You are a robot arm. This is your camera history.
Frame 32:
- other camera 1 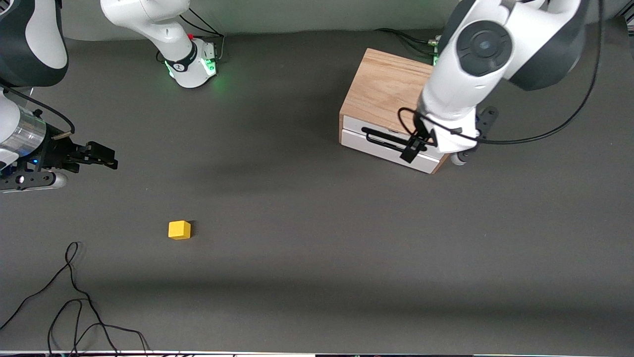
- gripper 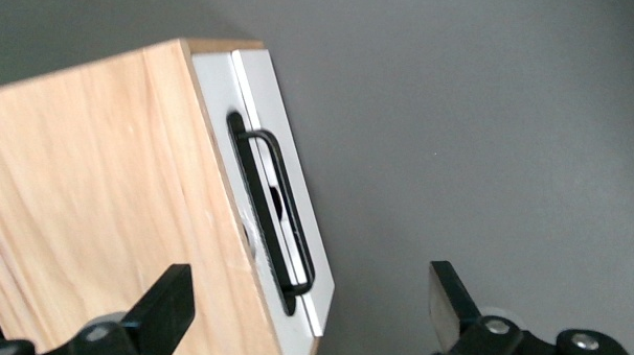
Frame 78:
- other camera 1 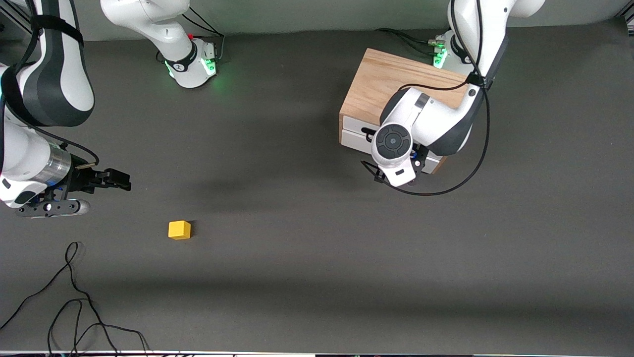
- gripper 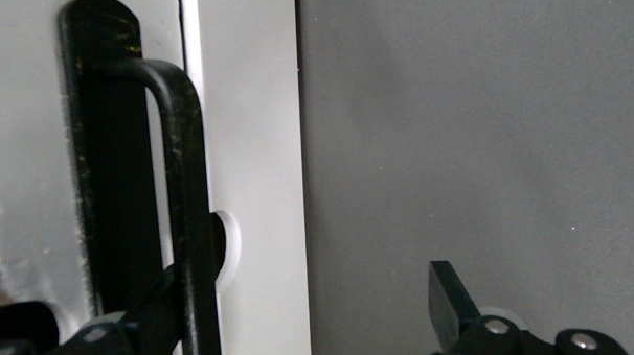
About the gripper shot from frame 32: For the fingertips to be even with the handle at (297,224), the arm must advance 210 mm.
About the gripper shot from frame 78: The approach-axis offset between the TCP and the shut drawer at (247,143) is 51 mm.
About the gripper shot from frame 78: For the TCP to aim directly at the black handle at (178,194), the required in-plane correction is 40 mm to the left and 47 mm up.
